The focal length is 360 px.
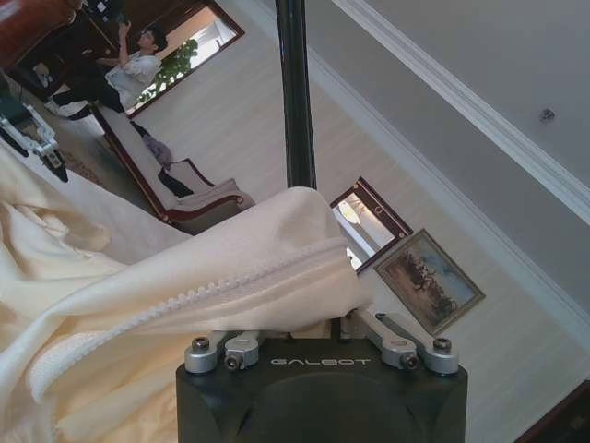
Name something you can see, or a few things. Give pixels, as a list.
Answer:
- zipped fabric (211, 286)

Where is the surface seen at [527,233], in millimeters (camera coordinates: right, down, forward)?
(1972, 74, 2977)

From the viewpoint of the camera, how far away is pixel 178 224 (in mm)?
3054

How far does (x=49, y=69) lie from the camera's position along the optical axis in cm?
335.2

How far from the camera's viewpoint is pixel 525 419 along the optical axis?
2937 millimetres

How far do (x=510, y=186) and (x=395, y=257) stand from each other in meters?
1.134

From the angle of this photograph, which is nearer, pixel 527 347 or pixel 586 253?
pixel 586 253

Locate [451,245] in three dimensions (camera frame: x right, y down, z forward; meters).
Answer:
(1.509, 0.205, 3.382)

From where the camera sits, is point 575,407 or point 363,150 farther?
point 363,150

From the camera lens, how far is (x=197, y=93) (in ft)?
13.934

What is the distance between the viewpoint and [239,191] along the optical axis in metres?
3.070

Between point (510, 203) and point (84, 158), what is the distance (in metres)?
3.566

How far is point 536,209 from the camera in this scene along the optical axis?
2670mm

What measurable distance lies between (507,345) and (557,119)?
76.57 inches

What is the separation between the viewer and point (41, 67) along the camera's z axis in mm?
3356

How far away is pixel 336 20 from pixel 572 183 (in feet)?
7.546

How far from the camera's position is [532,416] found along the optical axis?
2.934 m

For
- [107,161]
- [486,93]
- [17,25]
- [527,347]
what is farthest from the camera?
[107,161]
